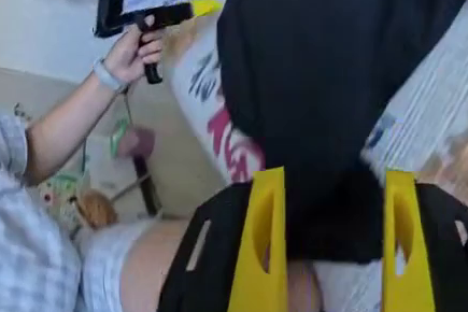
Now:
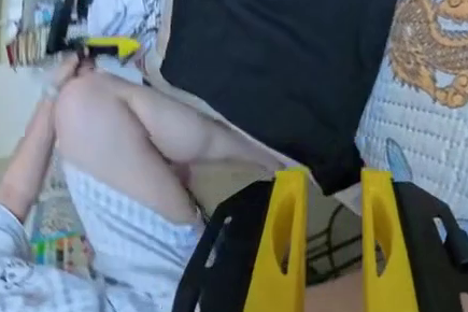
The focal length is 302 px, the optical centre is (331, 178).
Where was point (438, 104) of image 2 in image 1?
hidden
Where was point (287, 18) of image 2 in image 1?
[320, 129]
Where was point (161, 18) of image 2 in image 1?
hidden
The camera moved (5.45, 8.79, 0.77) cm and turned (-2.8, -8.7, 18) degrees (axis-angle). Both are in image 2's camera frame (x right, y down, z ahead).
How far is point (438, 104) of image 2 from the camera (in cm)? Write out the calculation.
In image 1: hidden, so can't triangulate
Depth by eye ≈ 16.7 cm
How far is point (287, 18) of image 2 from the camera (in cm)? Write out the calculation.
In image 1: (320, 129)
Lens distortion: too large to triangulate
Depth by eye ≈ 25.0 cm
